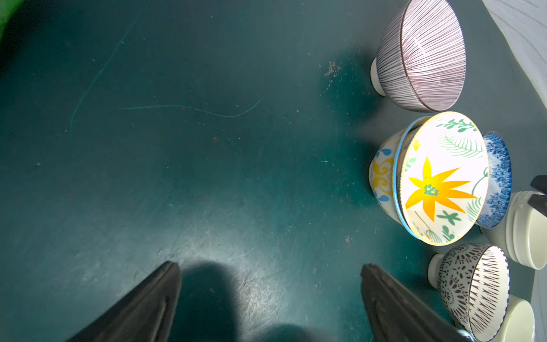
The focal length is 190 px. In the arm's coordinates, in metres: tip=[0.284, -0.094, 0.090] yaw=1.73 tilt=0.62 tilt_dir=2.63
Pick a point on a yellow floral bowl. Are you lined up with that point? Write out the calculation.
Yellow floral bowl: at (441, 178)
Spot straight below the gripper: (235, 228)
Error right in the picture ~ 0.228 m
Error up in the picture ~ 0.035 m
Picture right, in the arm's axes = (cos(yaw), sin(yaw)) = (cos(1.73), sin(1.73)) = (-0.159, 0.987)
Picture up, in the arm's axes = (-sin(yaw), cos(yaw)) = (-0.987, -0.159)
Move = error right * picture right + error up * picture up = 0.228 * (-0.159, 0.987) + 0.035 * (-0.987, -0.159) = (-0.071, 0.219) m
Target = tip + move = (0.284, -0.094) + (-0.071, 0.219) = (0.213, 0.125) m
Distance to move = sqrt((-0.071)**2 + 0.219**2) = 0.230 m
Lined up (within 0.02 m)? 0.230 >= 0.02, so no
